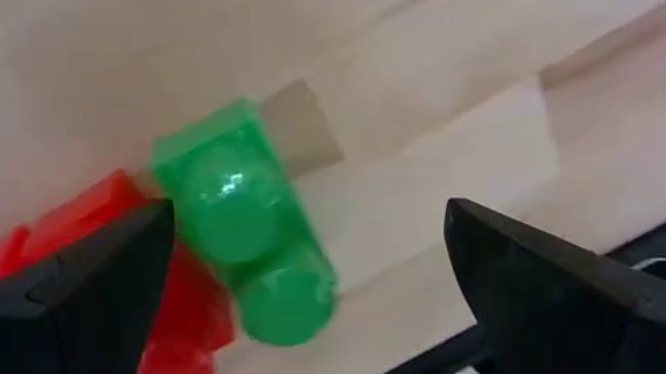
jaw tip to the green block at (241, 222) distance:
0.7 in
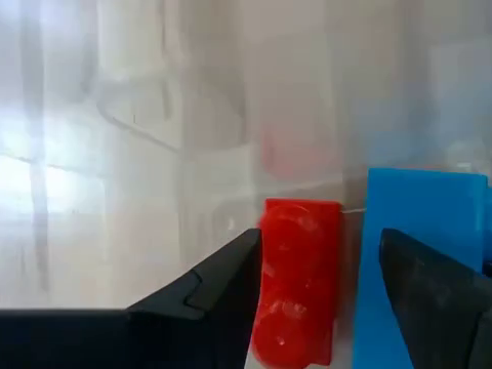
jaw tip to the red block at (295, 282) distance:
1.0 in
